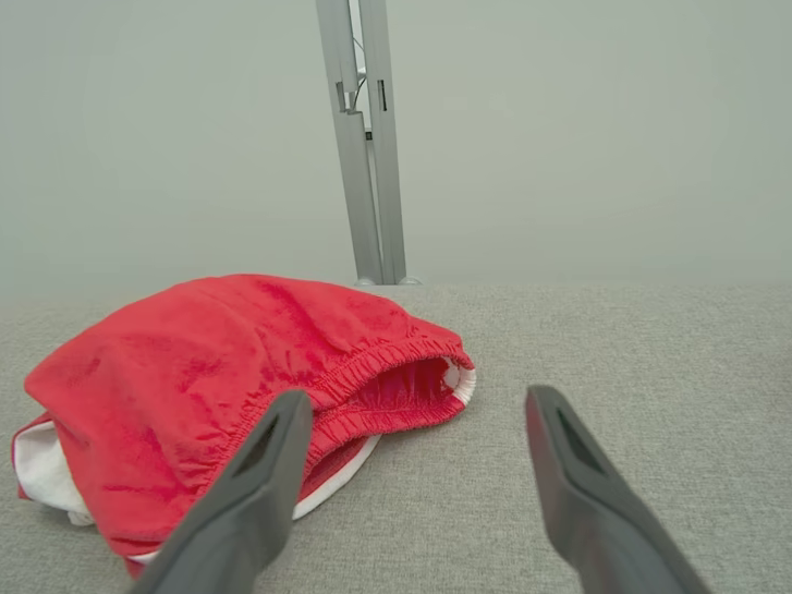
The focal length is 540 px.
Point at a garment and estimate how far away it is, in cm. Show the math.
Location: (214, 395)
Edge pixels: (16, 479), (446, 329)
Apparent size = sqrt((446 - 16)**2 + (479 - 329)**2) = 455 px
True size ~ 22.4 cm
Distance = focal length * true size / apparent size = 540 * 22.4 / 455 = 26.6 cm
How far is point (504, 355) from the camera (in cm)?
35.5
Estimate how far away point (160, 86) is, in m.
0.690
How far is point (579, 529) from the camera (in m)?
0.082
